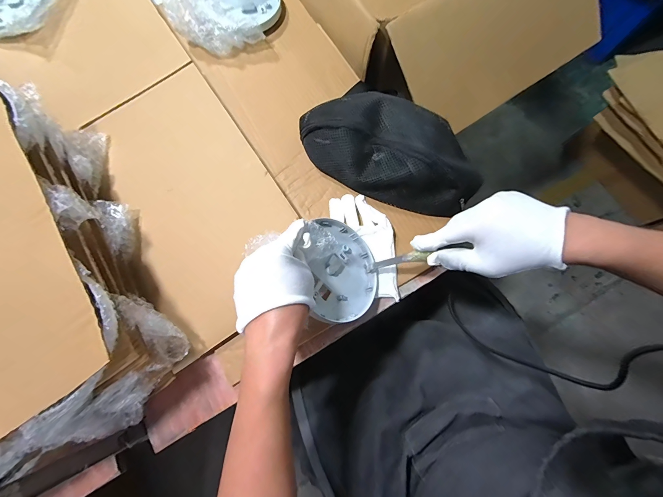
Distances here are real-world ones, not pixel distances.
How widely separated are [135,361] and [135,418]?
105mm

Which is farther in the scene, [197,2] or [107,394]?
[197,2]

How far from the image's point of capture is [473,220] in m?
0.308

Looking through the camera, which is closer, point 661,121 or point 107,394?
point 107,394

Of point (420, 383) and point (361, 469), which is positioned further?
point (420, 383)

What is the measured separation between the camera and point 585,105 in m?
1.221

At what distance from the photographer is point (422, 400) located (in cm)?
43.9

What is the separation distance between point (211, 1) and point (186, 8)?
44mm

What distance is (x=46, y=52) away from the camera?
1.684 ft

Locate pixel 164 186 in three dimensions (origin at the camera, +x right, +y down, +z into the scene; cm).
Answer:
(-26.0, -9.7, 46.1)

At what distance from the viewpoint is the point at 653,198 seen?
1023 mm

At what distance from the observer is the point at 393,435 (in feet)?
1.357

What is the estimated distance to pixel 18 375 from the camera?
1.028 ft

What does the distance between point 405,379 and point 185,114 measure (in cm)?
55.3

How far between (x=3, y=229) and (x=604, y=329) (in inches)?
59.87

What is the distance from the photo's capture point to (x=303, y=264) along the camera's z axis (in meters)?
0.325

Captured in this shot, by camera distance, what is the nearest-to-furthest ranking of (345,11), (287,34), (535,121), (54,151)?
1. (54,151)
2. (345,11)
3. (287,34)
4. (535,121)

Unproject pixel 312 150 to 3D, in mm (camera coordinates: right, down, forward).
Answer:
(-29, -151, 459)

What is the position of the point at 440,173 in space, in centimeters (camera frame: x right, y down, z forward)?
(14.6, -10.1, 39.7)

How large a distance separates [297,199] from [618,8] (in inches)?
58.67

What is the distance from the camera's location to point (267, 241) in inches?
13.26

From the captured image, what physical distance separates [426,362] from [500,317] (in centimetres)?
15.1

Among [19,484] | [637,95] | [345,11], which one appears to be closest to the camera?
[19,484]
